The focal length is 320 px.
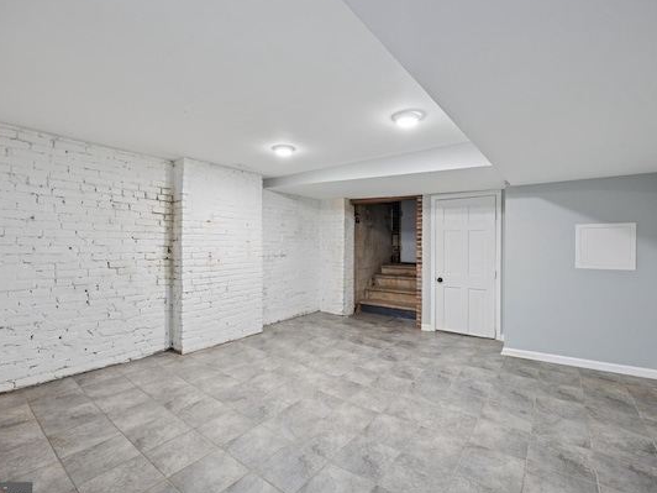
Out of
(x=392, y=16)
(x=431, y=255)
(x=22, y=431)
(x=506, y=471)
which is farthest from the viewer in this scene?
(x=431, y=255)

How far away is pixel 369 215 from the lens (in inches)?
274

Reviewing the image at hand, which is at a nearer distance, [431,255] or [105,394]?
[105,394]

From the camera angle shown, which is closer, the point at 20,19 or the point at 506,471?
the point at 20,19

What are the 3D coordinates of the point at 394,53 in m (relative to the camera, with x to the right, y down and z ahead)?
(0.26, -0.75, 1.22)

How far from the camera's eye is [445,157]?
3.40m

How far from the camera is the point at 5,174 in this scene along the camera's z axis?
9.98 ft

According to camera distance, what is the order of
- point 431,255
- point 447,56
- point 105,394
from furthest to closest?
1. point 431,255
2. point 105,394
3. point 447,56

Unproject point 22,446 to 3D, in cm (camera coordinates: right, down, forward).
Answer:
(-209, 137, 227)

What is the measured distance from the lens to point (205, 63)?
190 cm

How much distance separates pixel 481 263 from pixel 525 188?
133cm

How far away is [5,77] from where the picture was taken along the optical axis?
2.16 metres

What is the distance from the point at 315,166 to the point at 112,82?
252 centimetres

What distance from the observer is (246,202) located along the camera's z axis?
188 inches

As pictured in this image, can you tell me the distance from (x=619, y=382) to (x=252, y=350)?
408 centimetres

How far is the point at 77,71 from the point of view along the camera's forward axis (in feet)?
6.66

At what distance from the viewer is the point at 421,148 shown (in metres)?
3.49

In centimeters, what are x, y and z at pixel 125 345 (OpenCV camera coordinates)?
(-235, 115, 380)

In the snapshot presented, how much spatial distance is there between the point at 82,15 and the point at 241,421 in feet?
8.86

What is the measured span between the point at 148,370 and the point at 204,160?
2.56m

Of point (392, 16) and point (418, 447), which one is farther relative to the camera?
point (418, 447)

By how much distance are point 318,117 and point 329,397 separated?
247 centimetres

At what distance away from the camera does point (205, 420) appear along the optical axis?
8.43ft
